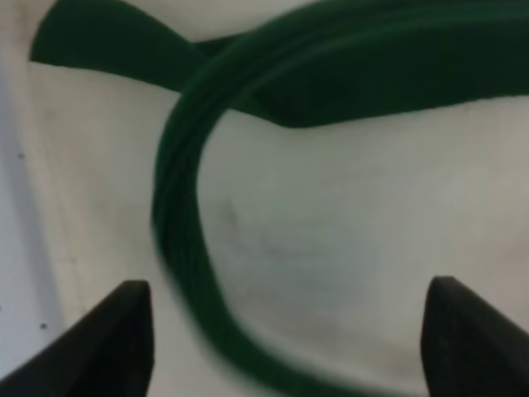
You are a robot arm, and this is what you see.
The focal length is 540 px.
Prompt: Along the approach direction, how far is the cream cloth at 339,209 past the fingertips?
a: 5.2 inches
b: 2.5 inches
Response: a: 5.2 inches

Prompt: is it lined up with the cream cloth at 339,209 within 0.79 inches or not
a: Yes
b: No
Response: b: No

